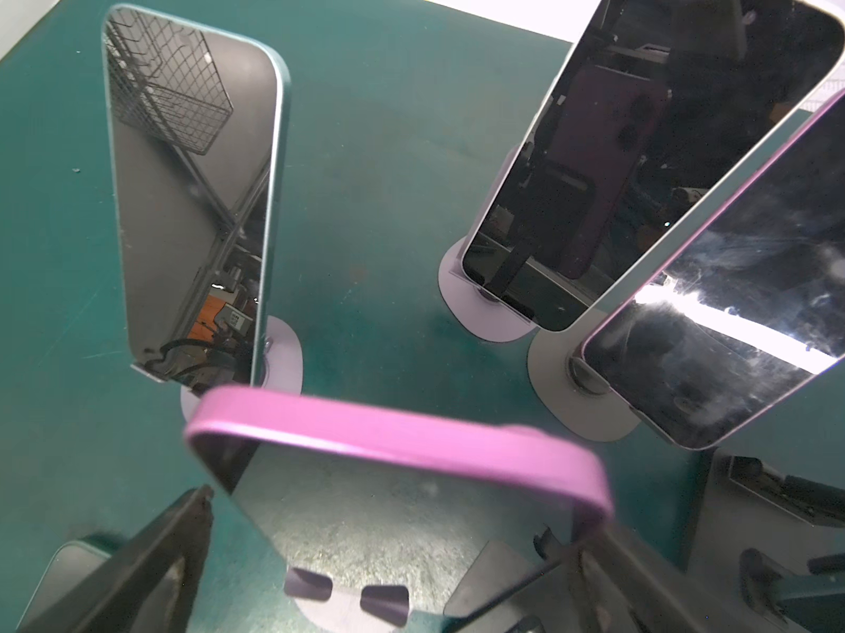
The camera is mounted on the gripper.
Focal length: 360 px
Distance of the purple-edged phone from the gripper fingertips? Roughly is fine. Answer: 2 inches
